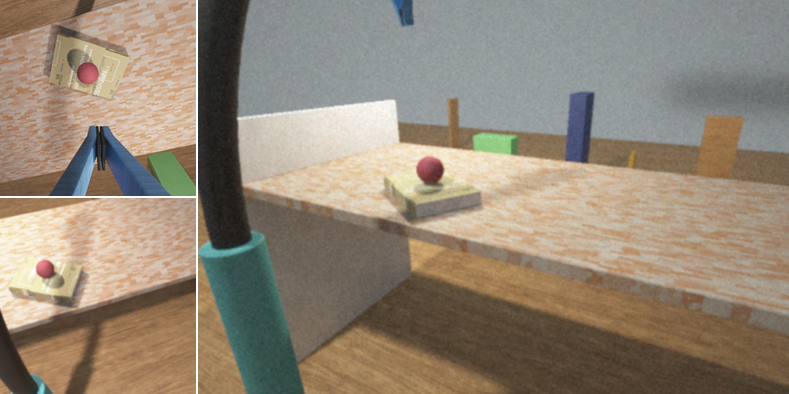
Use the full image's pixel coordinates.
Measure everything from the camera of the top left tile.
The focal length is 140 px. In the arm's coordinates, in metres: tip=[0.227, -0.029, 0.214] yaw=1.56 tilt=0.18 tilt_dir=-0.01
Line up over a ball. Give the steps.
Ball: at (87, 73)
Going straight down, the gripper lands at: (92, 67)
Gap right in the picture ≈ -0.013 m
Gap up in the picture ≈ -0.013 m
Picture right, in the arm's axes = (cos(yaw), sin(yaw)) = (cos(1.56), sin(1.56)) = (0.011, 1.000)
Picture up, in the arm's axes = (-sin(yaw), cos(yaw)) = (-1.000, 0.011)
Move = gap right × picture right + gap up × picture up = -0.013 × (0.011, 1.000) + (-0.013) × (-1.000, 0.011) = (0.013, -0.013) m
New position = tip + move = (0.227, -0.029) + (0.013, -0.013) = (0.240, -0.042) m
Distance to move = √(0.013² + (-0.013)²) = 0.018 m
Lined up already (within 0.02 m)? 0.018 < 0.02, so yes
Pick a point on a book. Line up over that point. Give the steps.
Book: at (81, 53)
Going straight down, the gripper lands at: (92, 67)
Gap right in the picture ≈ -0.032 m
Gap up in the picture ≈ 0.032 m
Picture right, in the arm's axes = (cos(yaw), sin(yaw)) = (cos(1.56), sin(1.56)) = (0.011, 1.000)
Picture up, in the arm's axes = (-sin(yaw), cos(yaw)) = (-1.000, 0.011)
Move = gap right × picture right + gap up × picture up = -0.032 × (0.011, 1.000) + 0.032 × (-1.000, 0.011) = (-0.032, -0.032) m
New position = tip + move = (0.227, -0.029) + (-0.032, -0.032) = (0.195, -0.061) m
Distance to move = √((-0.032)² + (-0.032)²) = 0.045 m
Lined up already (within 0.02 m)? 0.045 ≥ 0.02, so no
